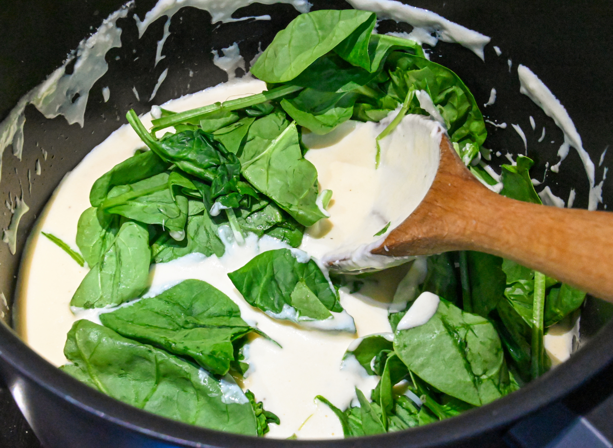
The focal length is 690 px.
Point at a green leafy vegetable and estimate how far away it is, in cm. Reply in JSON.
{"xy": [152, 380], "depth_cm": 23.9}
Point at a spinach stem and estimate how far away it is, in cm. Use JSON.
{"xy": [223, 106], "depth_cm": 29.6}
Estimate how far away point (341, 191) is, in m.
0.294
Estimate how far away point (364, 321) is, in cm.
27.2
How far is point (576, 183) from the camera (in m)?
0.269
